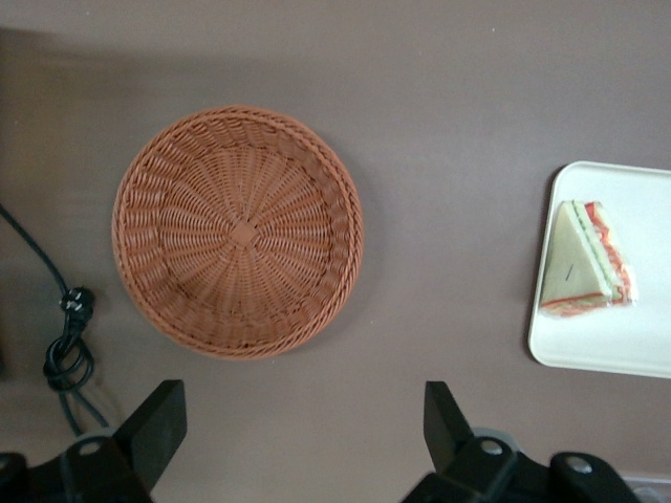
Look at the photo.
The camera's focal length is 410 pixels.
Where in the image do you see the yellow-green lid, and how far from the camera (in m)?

No yellow-green lid in view

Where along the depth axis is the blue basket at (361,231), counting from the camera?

Not in frame

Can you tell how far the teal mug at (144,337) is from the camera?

Not visible

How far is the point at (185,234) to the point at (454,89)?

0.384 metres

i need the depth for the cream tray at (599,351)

0.537 metres

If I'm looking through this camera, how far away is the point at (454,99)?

0.508 metres

